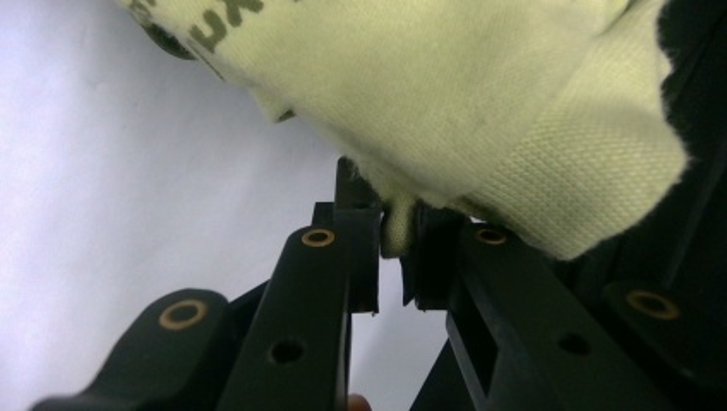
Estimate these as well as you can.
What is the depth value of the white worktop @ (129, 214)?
12.0 centimetres

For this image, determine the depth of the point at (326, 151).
12.5 centimetres

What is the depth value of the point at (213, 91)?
11.4 centimetres

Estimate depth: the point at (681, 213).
16.0 centimetres

